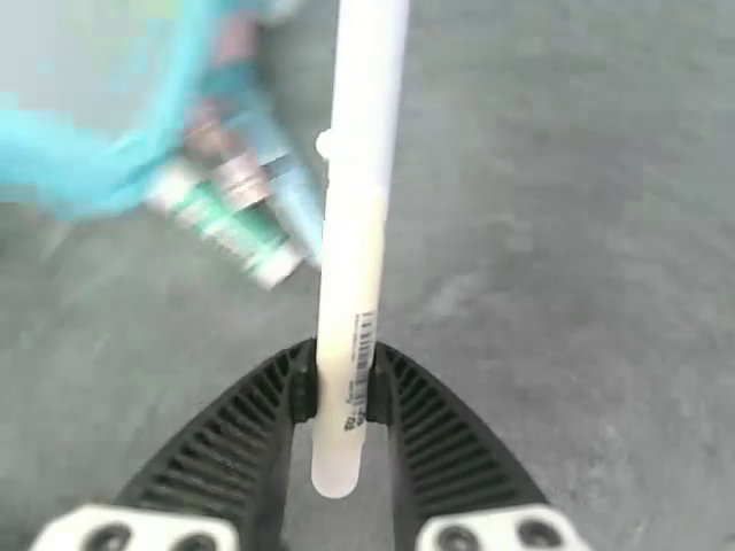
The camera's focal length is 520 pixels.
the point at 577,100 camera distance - 11 in
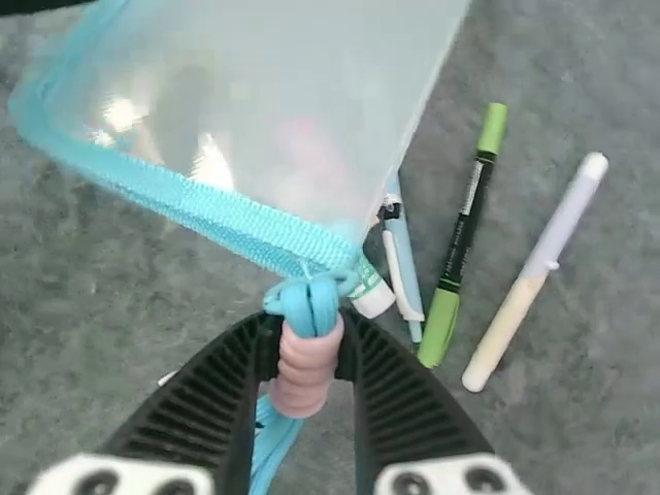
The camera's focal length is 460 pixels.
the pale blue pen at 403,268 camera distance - 9 in
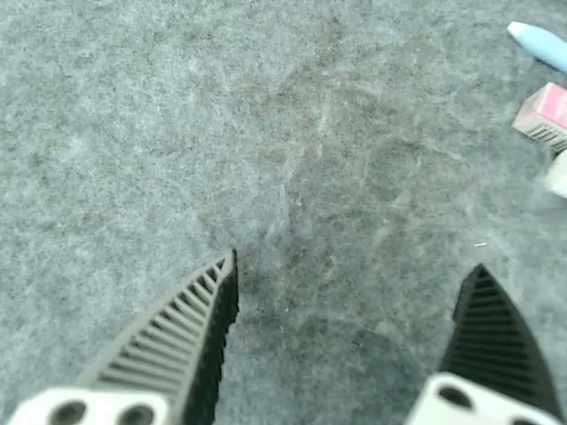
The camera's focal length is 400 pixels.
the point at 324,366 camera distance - 5 in
